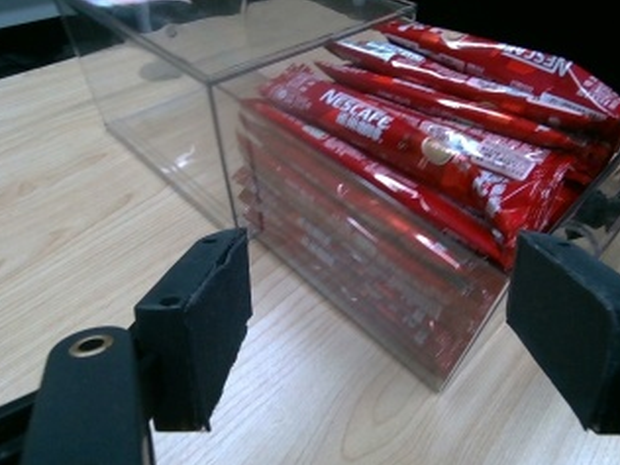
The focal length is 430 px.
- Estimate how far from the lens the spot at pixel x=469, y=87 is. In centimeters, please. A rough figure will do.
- 20 cm
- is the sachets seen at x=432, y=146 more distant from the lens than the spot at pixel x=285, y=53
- no
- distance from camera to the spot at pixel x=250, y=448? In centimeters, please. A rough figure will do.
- 19 cm
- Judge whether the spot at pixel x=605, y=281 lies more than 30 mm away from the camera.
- yes
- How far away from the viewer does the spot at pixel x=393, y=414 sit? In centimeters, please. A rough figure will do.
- 20 cm
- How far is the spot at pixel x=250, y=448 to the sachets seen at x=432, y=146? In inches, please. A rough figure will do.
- 6 in
